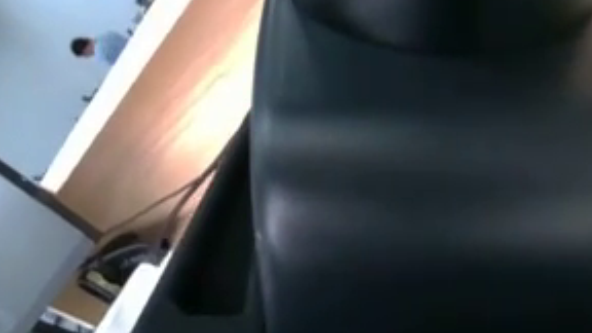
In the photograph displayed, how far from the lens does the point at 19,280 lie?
2.269 feet

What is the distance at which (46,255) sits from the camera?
665 millimetres

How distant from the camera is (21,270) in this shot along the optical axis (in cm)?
68.3

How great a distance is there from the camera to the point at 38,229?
65.0 cm
